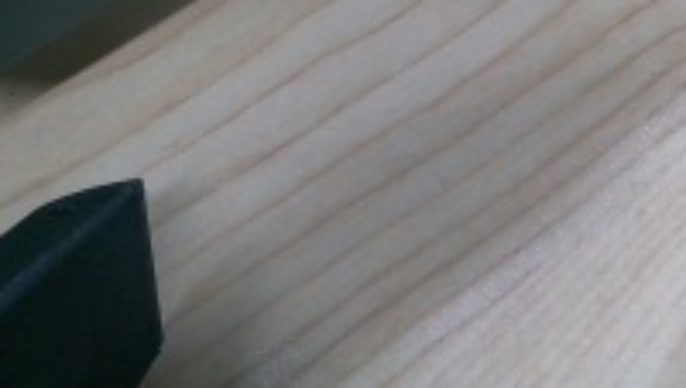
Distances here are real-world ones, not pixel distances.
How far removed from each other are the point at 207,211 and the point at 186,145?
1.0cm

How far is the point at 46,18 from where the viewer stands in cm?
9.2

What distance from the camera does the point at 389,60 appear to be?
10.4cm

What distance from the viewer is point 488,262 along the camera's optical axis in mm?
91

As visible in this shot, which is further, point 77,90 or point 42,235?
point 77,90

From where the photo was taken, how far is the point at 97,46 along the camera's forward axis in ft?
0.355

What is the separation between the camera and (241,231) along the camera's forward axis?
0.095m

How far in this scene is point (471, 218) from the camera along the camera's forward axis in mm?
94

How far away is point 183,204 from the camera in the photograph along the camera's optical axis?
0.097 meters

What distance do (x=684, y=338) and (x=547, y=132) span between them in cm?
3.1

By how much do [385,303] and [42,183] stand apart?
0.047 meters

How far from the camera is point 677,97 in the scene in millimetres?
99

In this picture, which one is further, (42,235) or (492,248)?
(492,248)

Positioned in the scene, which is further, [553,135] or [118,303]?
[553,135]

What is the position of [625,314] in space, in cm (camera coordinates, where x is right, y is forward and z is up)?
(3.4, 8.7, -1.4)

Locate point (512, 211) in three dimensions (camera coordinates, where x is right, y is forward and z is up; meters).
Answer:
(0.022, 0.094, -0.002)

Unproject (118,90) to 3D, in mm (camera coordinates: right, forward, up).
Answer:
(-31, 105, 14)

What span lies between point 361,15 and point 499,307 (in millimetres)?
47

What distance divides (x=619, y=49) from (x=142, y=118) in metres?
0.067

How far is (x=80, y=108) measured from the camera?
0.104 m
